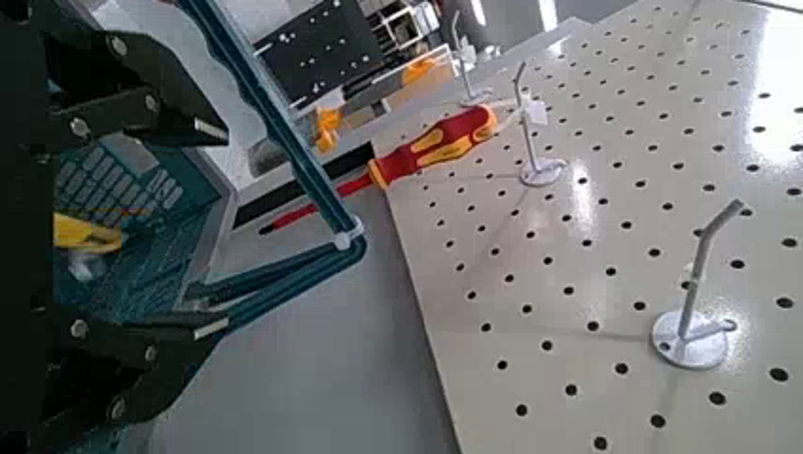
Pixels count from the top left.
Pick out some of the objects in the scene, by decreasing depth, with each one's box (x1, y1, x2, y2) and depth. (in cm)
1. black pegboard: [256, 0, 383, 108], 397.8 cm
2. yellow object: [316, 108, 343, 153], 45.3 cm
3. yellow object: [402, 59, 436, 85], 44.3 cm
4. yellow object: [411, 129, 443, 153], 29.5 cm
5. yellow object: [417, 136, 472, 166], 29.5 cm
6. red yellow screwdriver: [267, 106, 496, 231], 29.2 cm
7. white perforated pegboard: [388, 0, 803, 454], 26.4 cm

